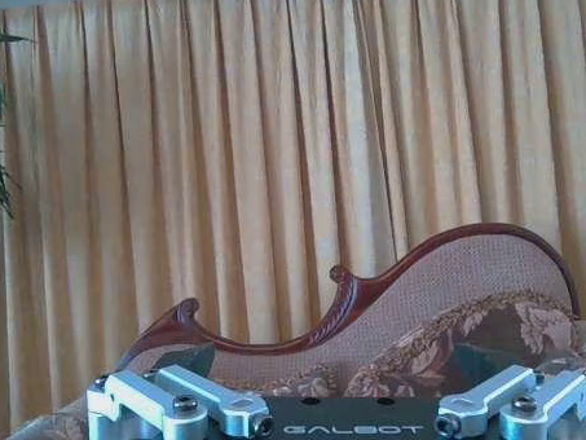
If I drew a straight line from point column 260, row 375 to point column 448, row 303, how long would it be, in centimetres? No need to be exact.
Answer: 68
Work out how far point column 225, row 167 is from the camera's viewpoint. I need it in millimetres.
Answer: 2414
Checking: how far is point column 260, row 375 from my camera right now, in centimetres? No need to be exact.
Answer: 171
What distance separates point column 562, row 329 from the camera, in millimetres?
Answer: 1424
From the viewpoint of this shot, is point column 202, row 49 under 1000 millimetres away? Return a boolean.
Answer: False
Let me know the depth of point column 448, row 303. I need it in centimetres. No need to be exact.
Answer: 167
